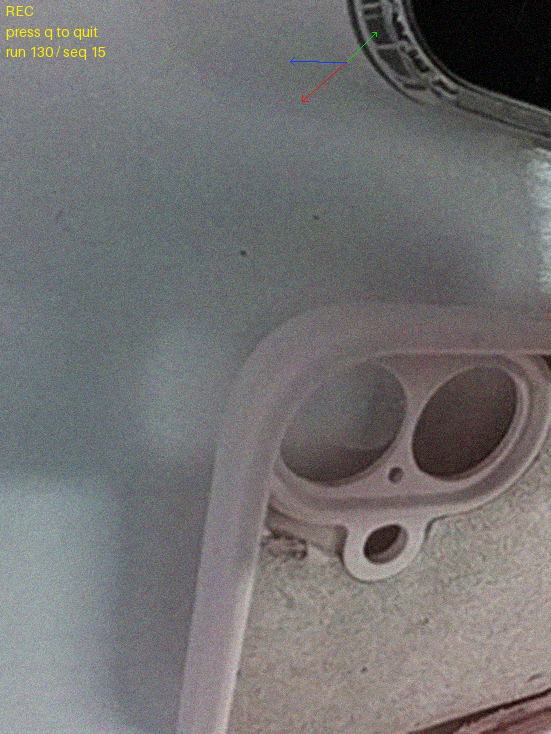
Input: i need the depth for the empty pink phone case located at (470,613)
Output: 12cm
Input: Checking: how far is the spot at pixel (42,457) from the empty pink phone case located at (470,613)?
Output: 7cm
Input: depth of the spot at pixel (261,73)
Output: 8cm
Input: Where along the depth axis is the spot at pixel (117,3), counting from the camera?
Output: 7cm
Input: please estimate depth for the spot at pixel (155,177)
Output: 8cm
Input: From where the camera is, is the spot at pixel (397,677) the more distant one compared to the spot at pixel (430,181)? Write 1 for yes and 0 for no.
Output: 1
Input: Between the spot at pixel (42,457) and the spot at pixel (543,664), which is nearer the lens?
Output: The spot at pixel (42,457)
